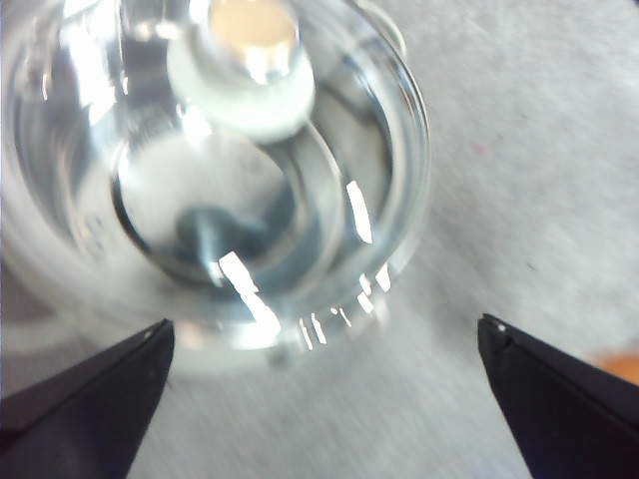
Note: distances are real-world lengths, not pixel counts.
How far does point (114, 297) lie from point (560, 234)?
0.44 metres

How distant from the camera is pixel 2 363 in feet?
0.96

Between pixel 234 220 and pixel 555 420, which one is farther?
pixel 234 220

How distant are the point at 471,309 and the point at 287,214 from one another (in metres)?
0.19

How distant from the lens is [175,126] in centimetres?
36.3

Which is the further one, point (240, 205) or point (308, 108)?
point (240, 205)

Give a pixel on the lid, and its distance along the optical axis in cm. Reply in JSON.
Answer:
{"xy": [379, 150], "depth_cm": 31.2}

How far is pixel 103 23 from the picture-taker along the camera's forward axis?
0.26 m

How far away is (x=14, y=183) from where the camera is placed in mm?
205

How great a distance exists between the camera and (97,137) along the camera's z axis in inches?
12.26

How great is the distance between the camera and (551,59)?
581 millimetres

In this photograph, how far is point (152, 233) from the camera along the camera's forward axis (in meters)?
0.34

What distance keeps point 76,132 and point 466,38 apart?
45.3 cm

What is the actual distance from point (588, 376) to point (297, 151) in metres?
0.31

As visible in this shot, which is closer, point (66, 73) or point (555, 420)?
point (555, 420)

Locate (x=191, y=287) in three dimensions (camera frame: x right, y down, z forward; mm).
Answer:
(-98, 34, 326)

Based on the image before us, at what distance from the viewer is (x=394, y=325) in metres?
0.39

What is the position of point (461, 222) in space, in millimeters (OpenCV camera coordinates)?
(133, -18, 447)
